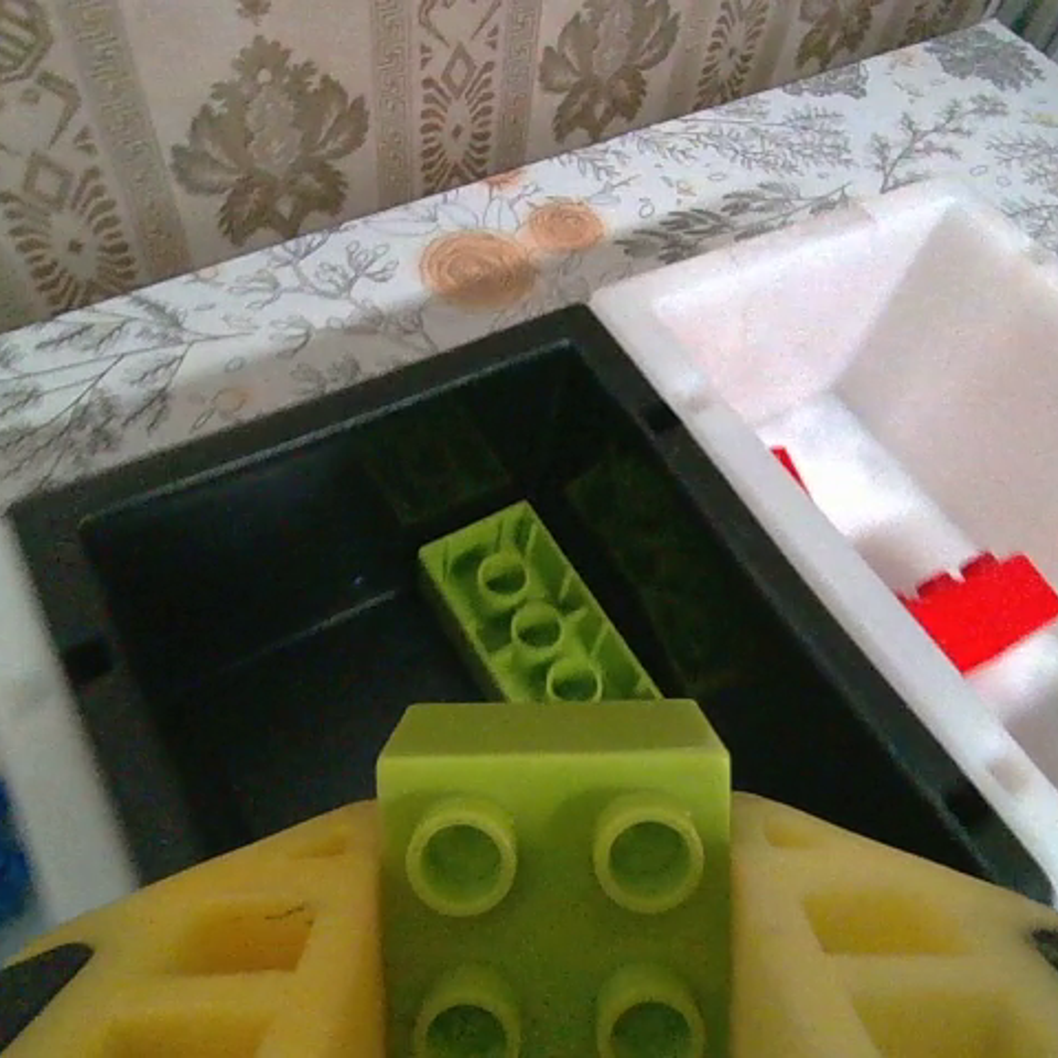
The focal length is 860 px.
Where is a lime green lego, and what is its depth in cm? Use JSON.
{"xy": [558, 854], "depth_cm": 7.7}
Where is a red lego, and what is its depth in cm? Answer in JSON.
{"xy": [979, 616], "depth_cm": 21.3}
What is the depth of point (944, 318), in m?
0.242
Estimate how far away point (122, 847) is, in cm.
12.1
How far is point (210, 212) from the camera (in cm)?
28.9
